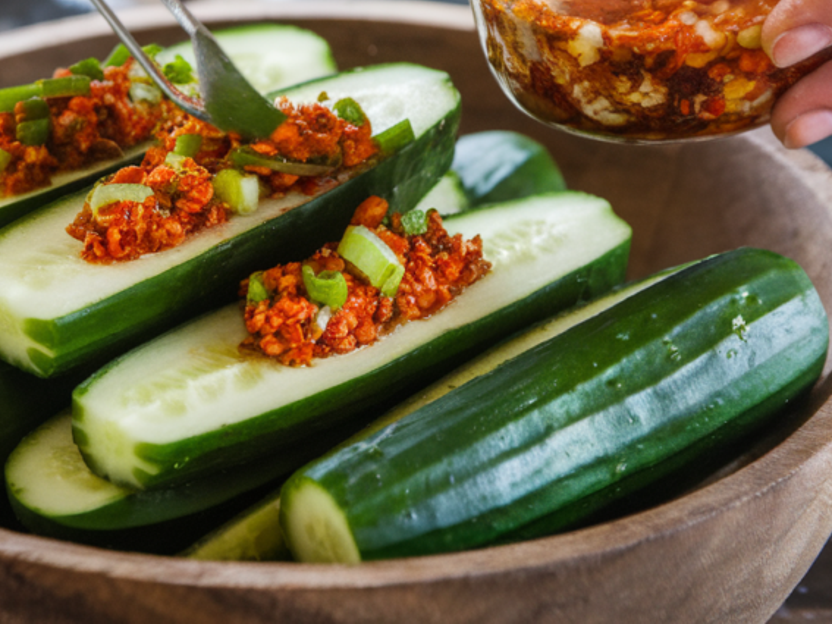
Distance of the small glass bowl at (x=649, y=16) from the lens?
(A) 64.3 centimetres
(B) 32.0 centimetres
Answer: (B) 32.0 centimetres
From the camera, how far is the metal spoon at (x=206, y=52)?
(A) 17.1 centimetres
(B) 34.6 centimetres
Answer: (B) 34.6 centimetres
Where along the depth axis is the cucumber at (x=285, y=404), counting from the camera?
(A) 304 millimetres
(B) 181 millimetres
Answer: (A) 304 millimetres
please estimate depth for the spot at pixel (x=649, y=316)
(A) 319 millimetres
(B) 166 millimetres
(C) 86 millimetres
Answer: (A) 319 millimetres
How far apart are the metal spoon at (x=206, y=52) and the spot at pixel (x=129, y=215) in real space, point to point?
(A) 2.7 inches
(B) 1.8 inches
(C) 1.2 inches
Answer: (B) 1.8 inches
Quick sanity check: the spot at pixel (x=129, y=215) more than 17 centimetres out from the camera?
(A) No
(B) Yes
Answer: (B) Yes
